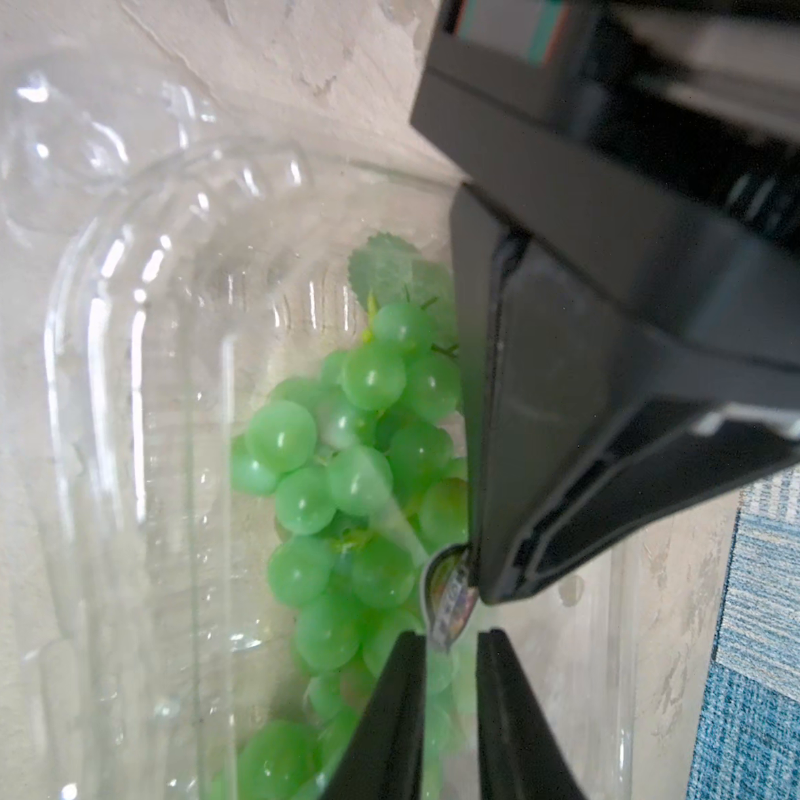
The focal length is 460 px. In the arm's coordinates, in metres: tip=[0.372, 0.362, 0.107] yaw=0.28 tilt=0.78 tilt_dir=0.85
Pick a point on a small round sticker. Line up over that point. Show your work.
Small round sticker: pixel (450, 598)
Where the gripper would land: (329, 565)
Offset right in the picture ≈ 0.005 m
Offset up in the picture ≈ 0.008 m, after correcting for the viewing angle (in raw pixels, the point is below the landing spot)
Picture right, in the arm's axes = (cos(yaw), sin(yaw)) = (cos(0.28), sin(0.28)) = (0.961, 0.276)
Picture up, in the arm's axes = (-sin(yaw), cos(yaw)) = (-0.276, 0.961)
Move = offset right · picture right + offset up · picture up = 0.005 · (0.961, 0.276) + 0.008 · (-0.276, 0.961) = (0.003, 0.009) m
Target = tip + move = (0.372, 0.362) + (0.003, 0.009) = (0.375, 0.371) m
Distance to move = √(0.003² + 0.009²) = 0.009 m
Lined up before the move (within 0.02 m)? 0.009 < 0.02, so yes
